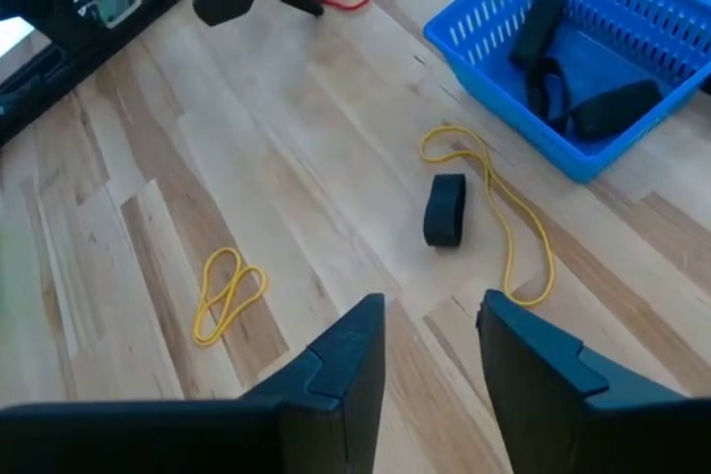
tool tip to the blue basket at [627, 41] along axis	21.3 centimetres
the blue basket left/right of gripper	right
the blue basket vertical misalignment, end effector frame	up: 7.9 centimetres
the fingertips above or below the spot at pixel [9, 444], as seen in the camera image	above
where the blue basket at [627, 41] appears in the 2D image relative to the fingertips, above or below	above
